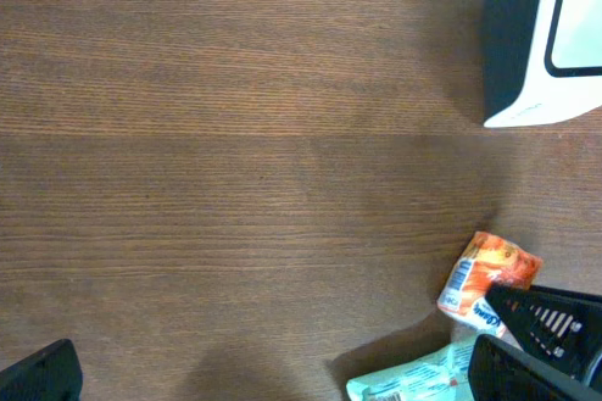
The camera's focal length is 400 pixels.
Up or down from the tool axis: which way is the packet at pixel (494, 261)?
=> down
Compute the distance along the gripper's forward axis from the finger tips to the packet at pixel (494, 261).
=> 0.200 m
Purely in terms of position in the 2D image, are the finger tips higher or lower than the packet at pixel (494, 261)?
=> lower
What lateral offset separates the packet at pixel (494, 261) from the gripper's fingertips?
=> right 0.175 m
